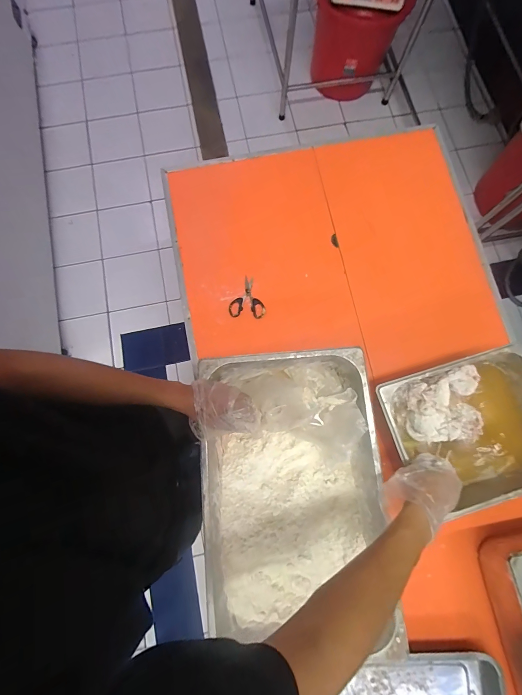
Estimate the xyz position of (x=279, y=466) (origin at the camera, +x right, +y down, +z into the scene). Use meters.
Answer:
(0.042, 0.270, 0.713)

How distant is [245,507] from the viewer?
0.65 metres

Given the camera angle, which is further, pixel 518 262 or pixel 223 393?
pixel 518 262

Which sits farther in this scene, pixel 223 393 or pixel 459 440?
pixel 459 440

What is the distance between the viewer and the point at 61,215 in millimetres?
1912

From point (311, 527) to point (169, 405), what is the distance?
40.0cm

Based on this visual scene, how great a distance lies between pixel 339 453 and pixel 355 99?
2.38 metres

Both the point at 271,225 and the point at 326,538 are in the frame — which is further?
the point at 271,225

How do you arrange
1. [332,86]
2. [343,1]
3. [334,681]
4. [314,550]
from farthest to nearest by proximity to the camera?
[332,86] → [343,1] → [314,550] → [334,681]

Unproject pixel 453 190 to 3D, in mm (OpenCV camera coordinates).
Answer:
(516, -421, 844)

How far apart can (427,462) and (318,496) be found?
24.8 cm

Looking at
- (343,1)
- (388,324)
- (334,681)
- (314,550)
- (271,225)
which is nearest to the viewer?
(334,681)

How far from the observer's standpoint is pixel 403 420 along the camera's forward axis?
0.68 m

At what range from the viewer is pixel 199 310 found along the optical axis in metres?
0.80

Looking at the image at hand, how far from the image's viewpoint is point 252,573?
64.1 cm

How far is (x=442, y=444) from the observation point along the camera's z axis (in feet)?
2.18

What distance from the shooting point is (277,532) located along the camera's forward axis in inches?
24.89

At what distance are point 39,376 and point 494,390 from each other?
0.86m

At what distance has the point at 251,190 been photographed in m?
0.90

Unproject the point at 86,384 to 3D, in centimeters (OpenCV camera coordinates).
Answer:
(-25.3, 5.4, 45.6)

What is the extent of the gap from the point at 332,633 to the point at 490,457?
0.53 meters

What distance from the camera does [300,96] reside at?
1.95 metres

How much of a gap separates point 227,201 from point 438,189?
1.909 feet
